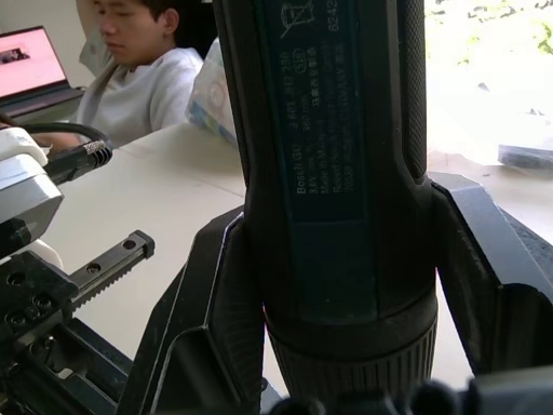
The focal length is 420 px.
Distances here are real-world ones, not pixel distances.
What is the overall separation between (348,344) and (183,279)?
35 millimetres

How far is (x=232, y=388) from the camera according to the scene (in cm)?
6.7

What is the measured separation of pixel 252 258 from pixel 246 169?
0.062 feet

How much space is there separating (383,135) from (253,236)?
3.1 cm

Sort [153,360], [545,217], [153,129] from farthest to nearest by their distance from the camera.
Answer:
[153,129]
[545,217]
[153,360]

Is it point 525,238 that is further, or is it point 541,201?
point 541,201

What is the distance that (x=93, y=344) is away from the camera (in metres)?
0.138

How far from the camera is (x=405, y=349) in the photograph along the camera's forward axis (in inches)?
3.33

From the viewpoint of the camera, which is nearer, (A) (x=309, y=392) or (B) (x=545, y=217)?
(A) (x=309, y=392)

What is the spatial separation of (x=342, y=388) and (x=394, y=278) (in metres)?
0.028

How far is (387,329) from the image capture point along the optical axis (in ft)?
0.268

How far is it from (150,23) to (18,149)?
84.8 cm

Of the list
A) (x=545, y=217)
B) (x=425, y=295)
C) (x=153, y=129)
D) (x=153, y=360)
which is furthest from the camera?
(x=153, y=129)

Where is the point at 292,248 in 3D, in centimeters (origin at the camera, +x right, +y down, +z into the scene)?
(0.3, 0.7, 7.6)

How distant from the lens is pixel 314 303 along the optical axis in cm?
8.1

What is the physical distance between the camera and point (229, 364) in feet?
0.219

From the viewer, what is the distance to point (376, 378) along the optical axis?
0.282 ft

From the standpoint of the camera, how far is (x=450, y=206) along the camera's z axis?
0.073 m

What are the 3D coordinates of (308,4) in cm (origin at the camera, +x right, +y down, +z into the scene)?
(0.5, -3.0, 6.0)

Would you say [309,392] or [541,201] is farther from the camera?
[541,201]

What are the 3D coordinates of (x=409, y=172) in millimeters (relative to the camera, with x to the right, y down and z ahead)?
(23, -6, 71)

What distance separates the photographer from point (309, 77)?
6.4cm
